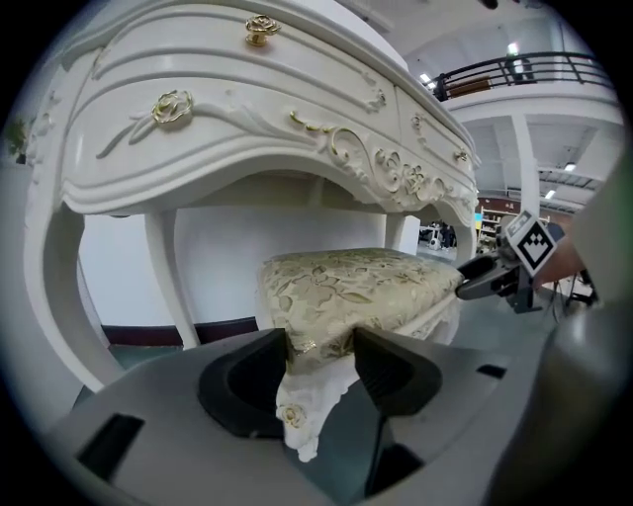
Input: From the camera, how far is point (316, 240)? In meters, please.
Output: 0.611 m.
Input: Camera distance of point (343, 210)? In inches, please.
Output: I'd estimate 23.5 in.
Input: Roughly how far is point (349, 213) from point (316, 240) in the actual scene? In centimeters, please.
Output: approx 20.1 cm
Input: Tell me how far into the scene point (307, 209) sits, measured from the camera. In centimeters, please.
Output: It's about 55.9 cm away.
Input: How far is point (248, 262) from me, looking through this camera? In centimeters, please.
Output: It's 51.3 cm away.
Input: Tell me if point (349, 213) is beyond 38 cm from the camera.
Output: yep
